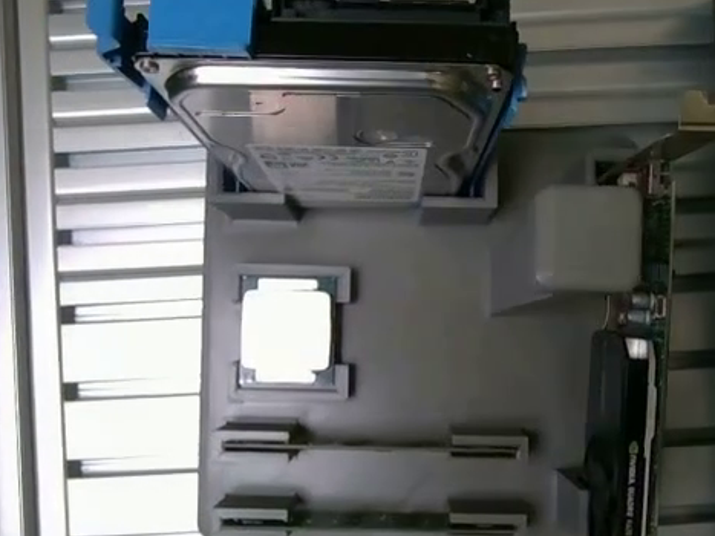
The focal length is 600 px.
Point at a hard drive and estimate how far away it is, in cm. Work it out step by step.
Location: (351, 101)
Edge pixels: (132, 80), (514, 109)
Size in pixels = √((514 − 132)² + (109 − 80)²) = 383 px
Physical size ≈ 10.9 cm
Depth = focal length × physical size ÷ size in pixels = 600 × 10.9 ÷ 383 = 17.1 cm
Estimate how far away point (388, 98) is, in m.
0.17
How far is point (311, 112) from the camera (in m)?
0.17
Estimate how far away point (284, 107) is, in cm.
17.3
